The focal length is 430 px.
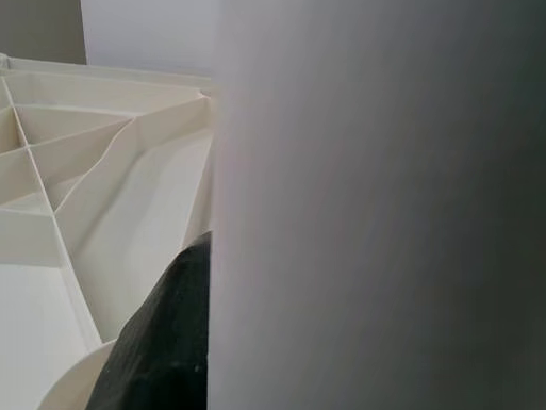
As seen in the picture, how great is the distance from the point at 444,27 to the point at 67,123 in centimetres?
31.7

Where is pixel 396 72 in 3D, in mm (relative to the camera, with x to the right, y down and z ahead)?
(14, -15, 47)

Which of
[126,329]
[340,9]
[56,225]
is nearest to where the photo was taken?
[340,9]

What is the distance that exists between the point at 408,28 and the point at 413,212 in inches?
0.82

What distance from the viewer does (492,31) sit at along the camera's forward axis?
0.044 metres

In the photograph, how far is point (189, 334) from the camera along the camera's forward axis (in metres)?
0.064

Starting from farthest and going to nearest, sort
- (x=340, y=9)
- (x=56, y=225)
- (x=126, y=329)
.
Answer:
(x=56, y=225), (x=126, y=329), (x=340, y=9)

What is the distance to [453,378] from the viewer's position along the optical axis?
0.198 feet

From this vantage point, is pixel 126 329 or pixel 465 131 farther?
pixel 126 329

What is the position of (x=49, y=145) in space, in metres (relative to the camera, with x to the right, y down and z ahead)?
(-0.143, -0.038, 0.275)

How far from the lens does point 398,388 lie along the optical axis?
0.199 feet

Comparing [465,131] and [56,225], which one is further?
[56,225]

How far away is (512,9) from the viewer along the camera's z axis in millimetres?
43

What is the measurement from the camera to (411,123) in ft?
0.158

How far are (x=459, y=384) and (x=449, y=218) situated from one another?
1.05 inches

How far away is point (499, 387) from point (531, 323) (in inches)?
0.45

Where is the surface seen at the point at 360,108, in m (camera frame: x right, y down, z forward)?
(0.010, -0.011, 0.049)

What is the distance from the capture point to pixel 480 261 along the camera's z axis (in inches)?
2.08

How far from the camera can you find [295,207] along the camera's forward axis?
0.055 meters

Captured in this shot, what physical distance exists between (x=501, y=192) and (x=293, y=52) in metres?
0.029

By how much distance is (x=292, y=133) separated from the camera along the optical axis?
0.053 metres

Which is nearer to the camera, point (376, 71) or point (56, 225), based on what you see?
point (376, 71)

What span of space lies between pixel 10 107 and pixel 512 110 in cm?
35.8
